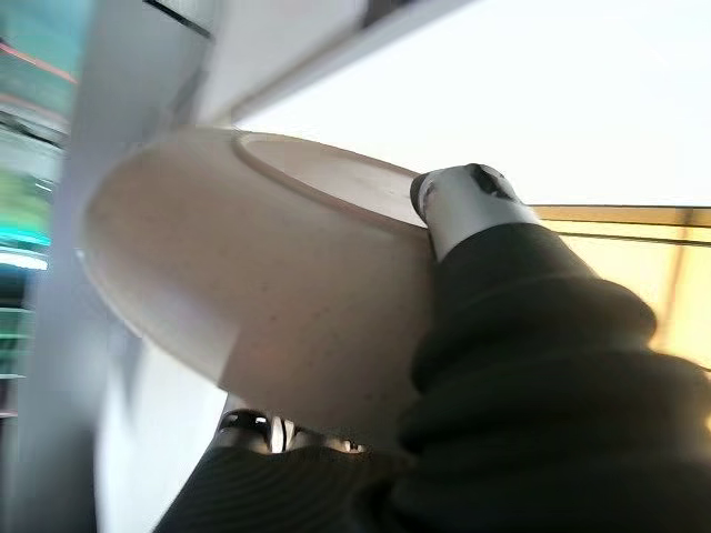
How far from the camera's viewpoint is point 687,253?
55.9 cm

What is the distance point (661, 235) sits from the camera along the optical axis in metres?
0.589

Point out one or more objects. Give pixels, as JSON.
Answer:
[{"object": "beige plate", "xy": [222, 277]}]

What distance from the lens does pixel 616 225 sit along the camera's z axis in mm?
646
